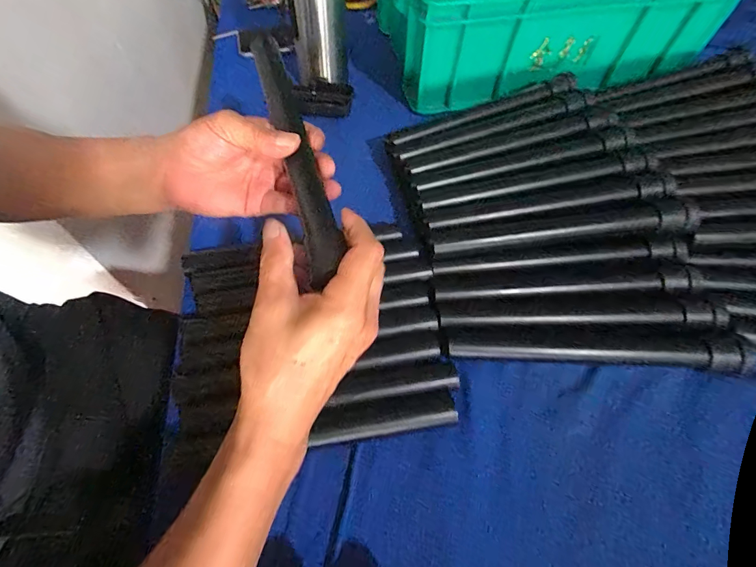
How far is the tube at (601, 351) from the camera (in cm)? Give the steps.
Opposite edges: (445, 338), (755, 355)
Real size ≈ 26.9 cm
Size in pixels = sqrt((755 - 445)^2 + (355 - 338)^2) = 310 px
Focal length ≈ 390 px
Depth = focal length * real size / size in pixels = 390 * 26.9 / 310 = 33.8 cm
